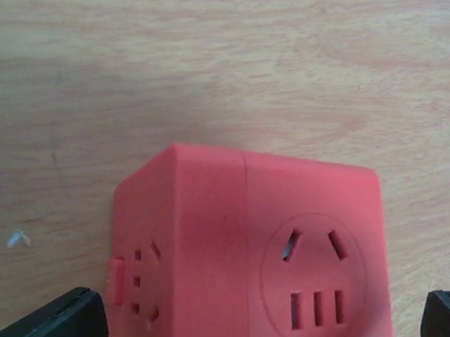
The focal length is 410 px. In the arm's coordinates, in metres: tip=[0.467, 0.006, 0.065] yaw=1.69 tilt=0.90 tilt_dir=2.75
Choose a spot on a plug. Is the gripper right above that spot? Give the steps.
Plug: at (249, 307)
Going straight down, the gripper lands at: (264, 312)
Gap right in the picture ≈ -0.009 m
Gap up in the picture ≈ 0.002 m
Picture right, in the arm's axes = (cos(yaw), sin(yaw)) = (cos(1.69), sin(1.69)) = (-0.119, 0.993)
Picture up, in the arm's axes = (-sin(yaw), cos(yaw)) = (-0.993, -0.119)
Move = gap right × picture right + gap up × picture up = -0.009 × (-0.119, 0.993) + 0.002 × (-0.993, -0.119) = (-0.001, -0.009) m
Target = tip + move = (0.467, 0.006) + (-0.001, -0.009) = (0.466, -0.003) m
Distance to move = √((-0.001)² + (-0.009)²) = 0.009 m
Lined up (within 0.02 m)? 0.009 < 0.02, so yes
